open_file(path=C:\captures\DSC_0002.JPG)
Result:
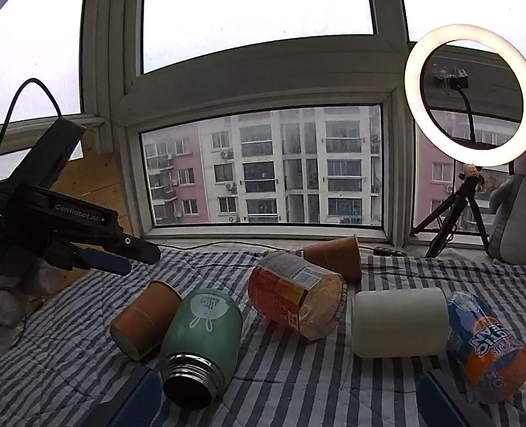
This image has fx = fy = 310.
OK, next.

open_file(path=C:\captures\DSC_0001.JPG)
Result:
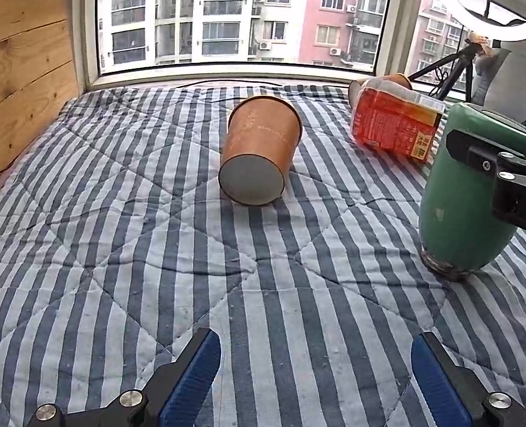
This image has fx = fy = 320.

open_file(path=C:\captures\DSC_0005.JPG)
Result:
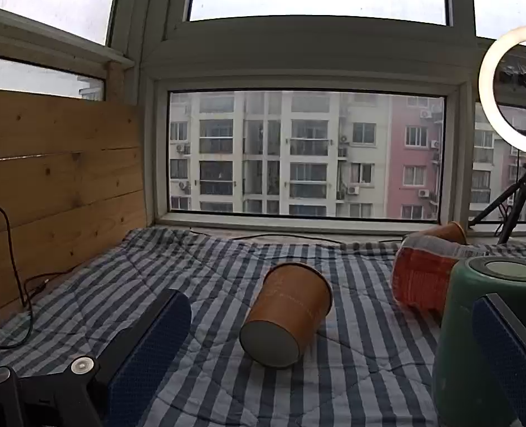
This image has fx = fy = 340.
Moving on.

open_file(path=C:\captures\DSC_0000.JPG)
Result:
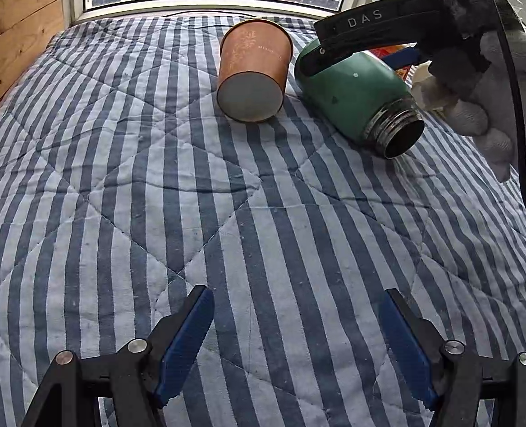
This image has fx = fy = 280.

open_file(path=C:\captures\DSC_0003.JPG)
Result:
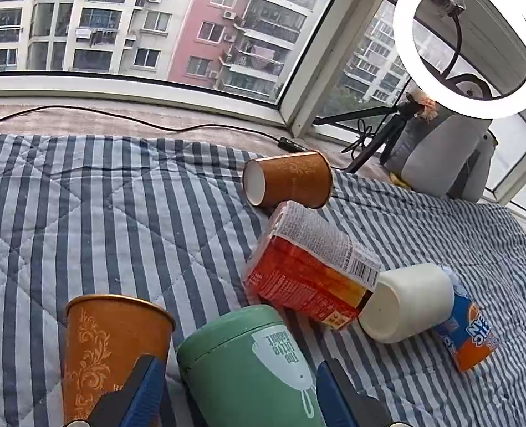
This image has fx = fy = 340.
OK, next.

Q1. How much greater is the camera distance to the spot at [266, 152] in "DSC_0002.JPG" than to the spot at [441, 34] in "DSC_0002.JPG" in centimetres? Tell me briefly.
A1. The spot at [266, 152] in "DSC_0002.JPG" is 35.3 centimetres farther back.

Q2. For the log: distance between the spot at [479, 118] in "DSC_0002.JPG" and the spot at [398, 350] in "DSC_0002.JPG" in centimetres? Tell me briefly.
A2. About 49.8 centimetres.

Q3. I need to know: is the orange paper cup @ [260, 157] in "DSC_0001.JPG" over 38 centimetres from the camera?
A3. Nope.

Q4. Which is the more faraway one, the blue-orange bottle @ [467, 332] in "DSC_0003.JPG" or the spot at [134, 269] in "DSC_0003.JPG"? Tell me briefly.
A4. I think the blue-orange bottle @ [467, 332] in "DSC_0003.JPG".

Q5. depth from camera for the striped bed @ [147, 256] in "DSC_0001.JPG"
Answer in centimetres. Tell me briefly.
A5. That's 21.9 centimetres.

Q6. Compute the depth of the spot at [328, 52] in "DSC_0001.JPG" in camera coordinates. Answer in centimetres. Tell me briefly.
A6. 66.8 centimetres, roughly.

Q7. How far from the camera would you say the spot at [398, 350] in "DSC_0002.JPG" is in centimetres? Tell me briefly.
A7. Looks like 27.0 centimetres.

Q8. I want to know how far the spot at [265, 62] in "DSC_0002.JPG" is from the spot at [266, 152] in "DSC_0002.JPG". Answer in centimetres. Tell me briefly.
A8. I get 22.3 centimetres.

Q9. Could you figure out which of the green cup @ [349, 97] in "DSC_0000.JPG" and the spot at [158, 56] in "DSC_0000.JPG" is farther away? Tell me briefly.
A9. Probably the spot at [158, 56] in "DSC_0000.JPG".

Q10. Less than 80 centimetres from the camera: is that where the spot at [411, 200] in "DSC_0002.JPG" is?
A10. Yep.

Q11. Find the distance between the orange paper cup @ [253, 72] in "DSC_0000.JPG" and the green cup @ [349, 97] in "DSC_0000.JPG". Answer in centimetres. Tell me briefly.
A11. approx 8.0 centimetres

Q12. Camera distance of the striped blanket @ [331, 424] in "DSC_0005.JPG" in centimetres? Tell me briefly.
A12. Approximately 20.3 centimetres.

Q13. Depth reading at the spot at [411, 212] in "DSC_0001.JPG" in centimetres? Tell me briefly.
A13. Its depth is about 27.5 centimetres.

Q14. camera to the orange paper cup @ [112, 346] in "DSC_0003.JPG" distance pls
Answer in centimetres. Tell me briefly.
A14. Roughly 15.7 centimetres.

